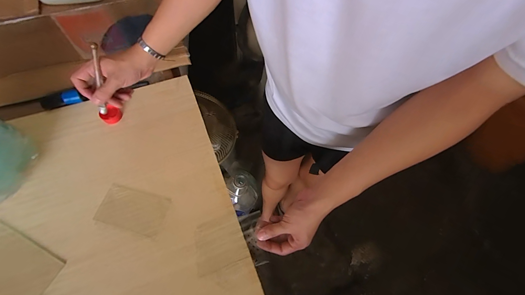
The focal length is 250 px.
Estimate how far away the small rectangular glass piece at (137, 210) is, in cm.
46.2
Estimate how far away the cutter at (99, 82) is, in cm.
42.7
